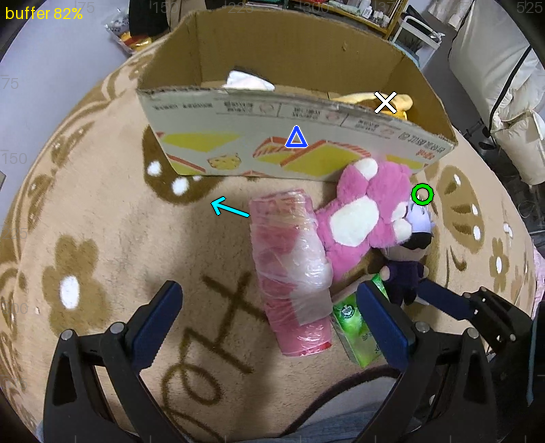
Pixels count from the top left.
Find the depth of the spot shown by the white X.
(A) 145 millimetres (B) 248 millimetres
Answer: A
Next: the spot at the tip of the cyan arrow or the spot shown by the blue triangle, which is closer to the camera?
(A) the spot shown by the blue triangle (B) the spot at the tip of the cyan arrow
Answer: A
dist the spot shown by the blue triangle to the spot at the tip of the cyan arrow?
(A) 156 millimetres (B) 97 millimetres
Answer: B
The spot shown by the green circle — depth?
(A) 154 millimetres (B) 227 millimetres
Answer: B
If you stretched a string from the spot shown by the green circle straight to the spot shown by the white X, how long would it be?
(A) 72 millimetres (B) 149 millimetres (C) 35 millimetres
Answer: B
